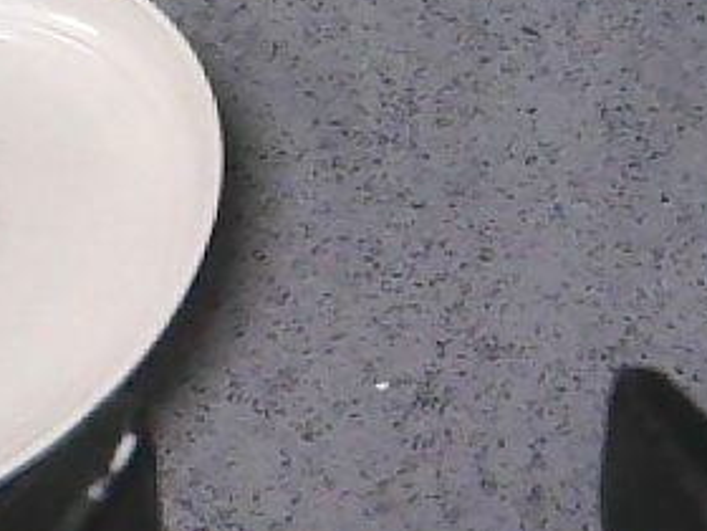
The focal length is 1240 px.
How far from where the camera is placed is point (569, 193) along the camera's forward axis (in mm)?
352

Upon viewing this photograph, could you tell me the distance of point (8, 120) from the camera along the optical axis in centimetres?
36.9

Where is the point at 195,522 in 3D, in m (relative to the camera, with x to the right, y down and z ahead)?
(-0.037, 0.060, 0.302)

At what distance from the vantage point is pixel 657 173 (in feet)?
1.164

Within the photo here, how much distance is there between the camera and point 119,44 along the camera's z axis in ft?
1.207

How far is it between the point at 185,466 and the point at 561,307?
10.5cm

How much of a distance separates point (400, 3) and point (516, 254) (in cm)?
10.3

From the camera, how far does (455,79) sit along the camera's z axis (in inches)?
14.85

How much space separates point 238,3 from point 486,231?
11.9 cm

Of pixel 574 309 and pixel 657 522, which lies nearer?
pixel 657 522

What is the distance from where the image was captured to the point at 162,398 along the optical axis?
0.321 meters

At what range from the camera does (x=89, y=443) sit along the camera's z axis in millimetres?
103

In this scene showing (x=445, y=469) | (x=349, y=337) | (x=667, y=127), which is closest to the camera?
(x=445, y=469)

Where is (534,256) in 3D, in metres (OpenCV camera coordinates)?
(0.049, -0.002, 0.340)

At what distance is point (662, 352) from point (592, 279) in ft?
0.090

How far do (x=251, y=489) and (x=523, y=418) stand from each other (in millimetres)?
69

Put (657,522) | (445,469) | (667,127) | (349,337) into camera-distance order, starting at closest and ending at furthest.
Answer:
(657,522) < (445,469) < (349,337) < (667,127)

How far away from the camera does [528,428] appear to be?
0.312 meters

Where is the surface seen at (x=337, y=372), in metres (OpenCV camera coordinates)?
(-0.004, 0.027, 0.322)

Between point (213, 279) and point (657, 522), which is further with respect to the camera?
point (213, 279)

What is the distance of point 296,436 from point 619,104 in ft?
0.465

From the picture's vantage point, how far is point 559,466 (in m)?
0.307

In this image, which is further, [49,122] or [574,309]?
[49,122]
